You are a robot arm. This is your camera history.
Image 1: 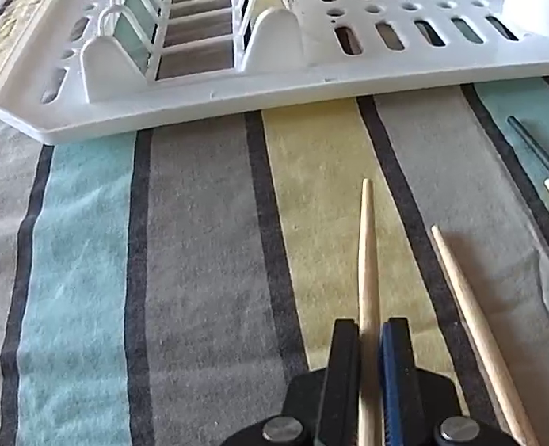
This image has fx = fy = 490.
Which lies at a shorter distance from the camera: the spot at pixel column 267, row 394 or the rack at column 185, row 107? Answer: the spot at pixel column 267, row 394
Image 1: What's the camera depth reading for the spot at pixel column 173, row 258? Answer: 17.5 cm
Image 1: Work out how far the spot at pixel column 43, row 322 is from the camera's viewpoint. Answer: 16.3 cm
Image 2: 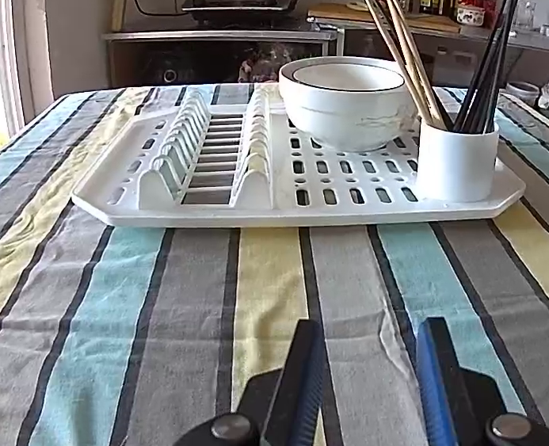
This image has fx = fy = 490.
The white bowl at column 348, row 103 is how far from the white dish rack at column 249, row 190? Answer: 13.2 cm
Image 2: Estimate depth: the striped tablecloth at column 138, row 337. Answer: 27.2 cm
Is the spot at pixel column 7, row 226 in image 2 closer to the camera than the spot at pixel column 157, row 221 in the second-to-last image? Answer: no
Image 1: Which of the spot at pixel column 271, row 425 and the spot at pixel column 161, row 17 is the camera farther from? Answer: the spot at pixel column 161, row 17
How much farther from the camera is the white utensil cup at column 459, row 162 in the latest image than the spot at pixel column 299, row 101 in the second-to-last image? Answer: 16.1 cm
